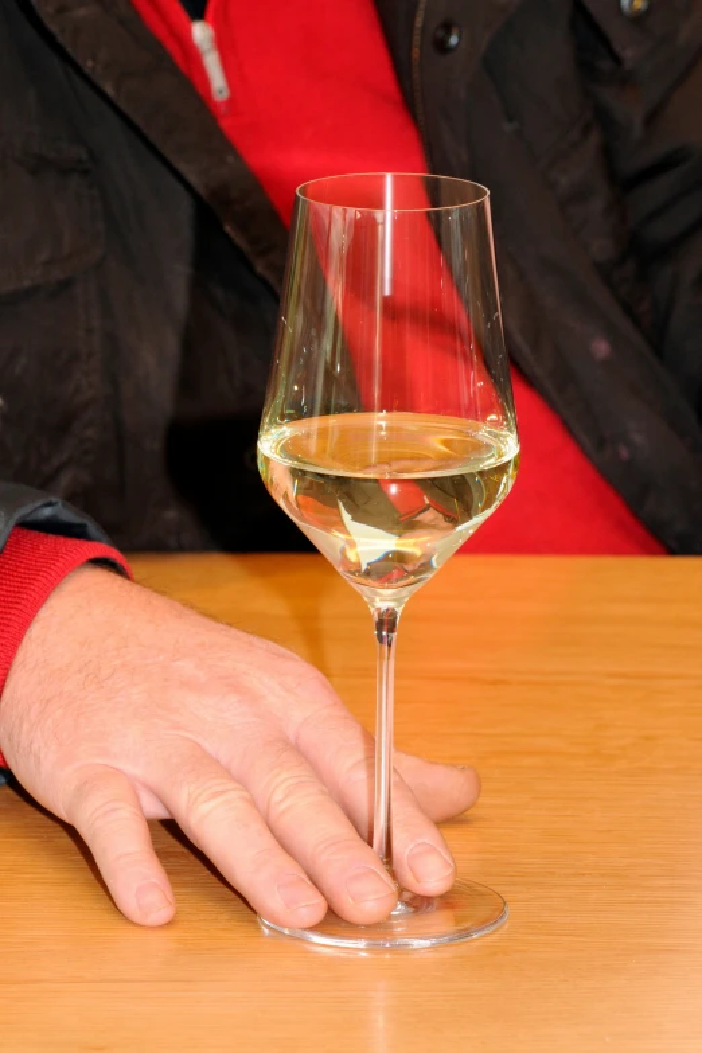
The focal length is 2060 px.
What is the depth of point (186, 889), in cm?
66.0
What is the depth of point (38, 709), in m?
0.725
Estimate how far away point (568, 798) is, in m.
0.714
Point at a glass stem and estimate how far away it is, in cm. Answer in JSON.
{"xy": [385, 728], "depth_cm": 64.4}
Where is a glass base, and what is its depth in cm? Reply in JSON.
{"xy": [412, 921], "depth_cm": 64.9}
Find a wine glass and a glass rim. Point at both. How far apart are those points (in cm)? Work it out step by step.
Wine glass: at (393, 437), depth ≈ 61.5 cm
Glass rim: at (412, 175), depth ≈ 64.3 cm
Gap across the image ≈ 8.3 cm
Depth gap = 64.3 - 61.5 = 2.8 cm
Total distance = √(gap across the image² + depth gap²) = √(8.3² + 2.8²) = 8.8 cm
